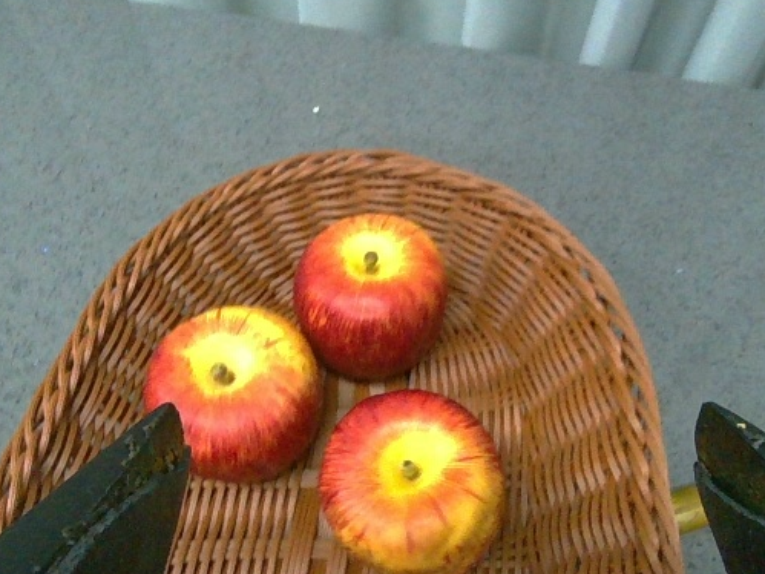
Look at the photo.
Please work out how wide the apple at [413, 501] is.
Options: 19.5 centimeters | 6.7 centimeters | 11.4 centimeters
6.7 centimeters
